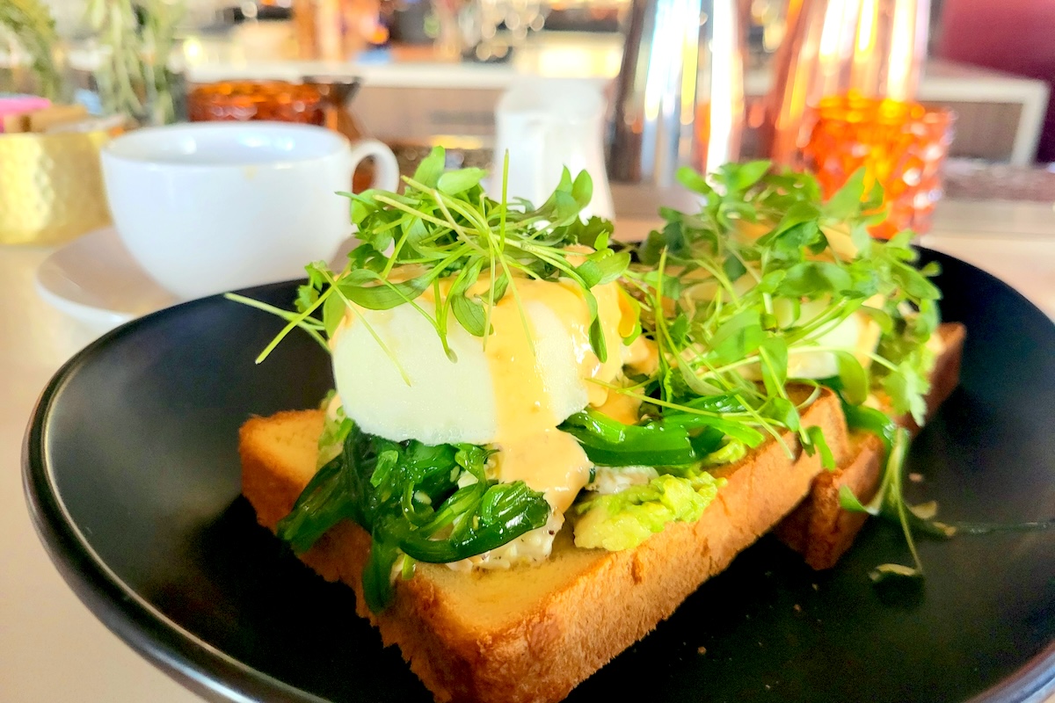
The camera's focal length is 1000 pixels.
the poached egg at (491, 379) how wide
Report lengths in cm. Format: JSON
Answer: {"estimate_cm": 6.6}
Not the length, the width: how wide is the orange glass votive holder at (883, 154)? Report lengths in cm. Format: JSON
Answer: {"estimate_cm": 6.9}
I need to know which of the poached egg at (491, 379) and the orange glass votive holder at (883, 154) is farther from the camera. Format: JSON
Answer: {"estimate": "orange glass votive holder"}
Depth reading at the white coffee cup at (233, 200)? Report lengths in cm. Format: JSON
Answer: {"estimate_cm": 34.4}
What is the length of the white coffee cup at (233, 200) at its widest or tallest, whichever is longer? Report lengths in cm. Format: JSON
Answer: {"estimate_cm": 10.3}
